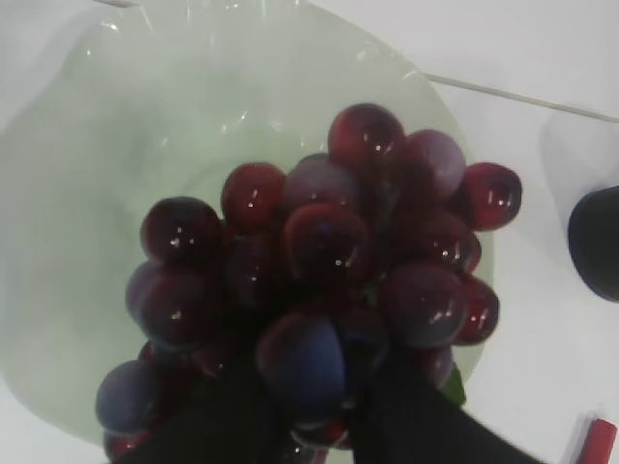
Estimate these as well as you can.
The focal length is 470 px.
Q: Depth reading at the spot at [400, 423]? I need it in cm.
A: 7.1 cm.
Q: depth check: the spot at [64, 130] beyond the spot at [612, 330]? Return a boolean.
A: False
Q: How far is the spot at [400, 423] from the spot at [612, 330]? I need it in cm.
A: 31.8 cm.
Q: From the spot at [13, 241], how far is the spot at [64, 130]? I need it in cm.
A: 4.6 cm.
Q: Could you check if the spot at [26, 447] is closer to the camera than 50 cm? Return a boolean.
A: True
